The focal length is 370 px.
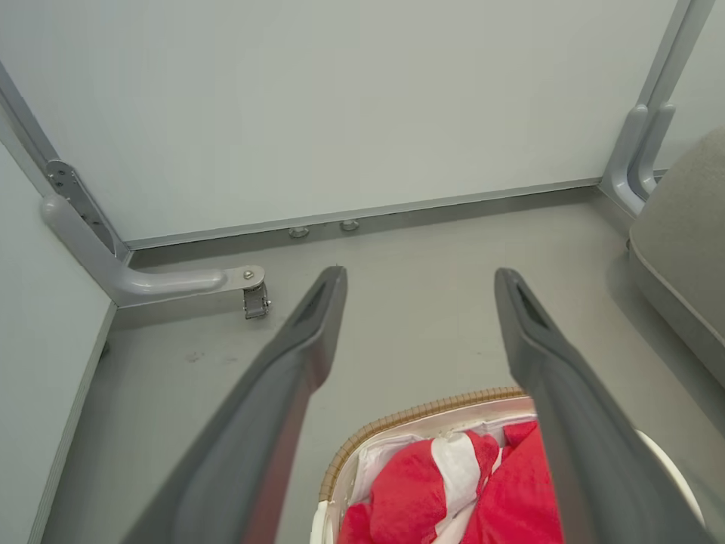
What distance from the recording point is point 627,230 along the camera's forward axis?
0.717m

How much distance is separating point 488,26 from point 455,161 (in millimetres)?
218

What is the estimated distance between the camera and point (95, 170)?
0.565 m

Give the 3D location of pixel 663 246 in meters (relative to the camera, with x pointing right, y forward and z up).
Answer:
(0.428, 0.470, 0.036)

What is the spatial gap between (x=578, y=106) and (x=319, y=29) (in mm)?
463

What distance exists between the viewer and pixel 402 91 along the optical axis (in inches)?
21.49

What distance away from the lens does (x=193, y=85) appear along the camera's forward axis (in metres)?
0.503

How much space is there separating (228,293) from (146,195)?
19.9 centimetres

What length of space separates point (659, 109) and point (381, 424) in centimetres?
77.1

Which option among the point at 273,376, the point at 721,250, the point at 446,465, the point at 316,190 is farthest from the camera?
the point at 316,190

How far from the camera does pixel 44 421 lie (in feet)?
1.357

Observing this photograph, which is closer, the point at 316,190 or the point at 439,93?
the point at 439,93

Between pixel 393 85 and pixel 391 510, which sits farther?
pixel 393 85

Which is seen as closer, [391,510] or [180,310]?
[391,510]

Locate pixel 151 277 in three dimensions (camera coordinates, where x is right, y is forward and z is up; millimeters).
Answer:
(-305, 573, -7)

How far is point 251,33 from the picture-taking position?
0.469 metres

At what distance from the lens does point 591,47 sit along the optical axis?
53.5 centimetres

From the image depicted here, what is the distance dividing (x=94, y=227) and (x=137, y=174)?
0.122 m

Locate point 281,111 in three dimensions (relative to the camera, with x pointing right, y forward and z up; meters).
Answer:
(-0.116, 0.544, 0.234)

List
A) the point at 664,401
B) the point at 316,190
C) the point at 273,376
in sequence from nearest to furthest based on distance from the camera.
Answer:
the point at 273,376, the point at 664,401, the point at 316,190

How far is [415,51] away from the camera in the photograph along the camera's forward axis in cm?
50.9

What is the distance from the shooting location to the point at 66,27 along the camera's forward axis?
43.7 centimetres

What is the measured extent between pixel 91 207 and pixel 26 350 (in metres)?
0.269
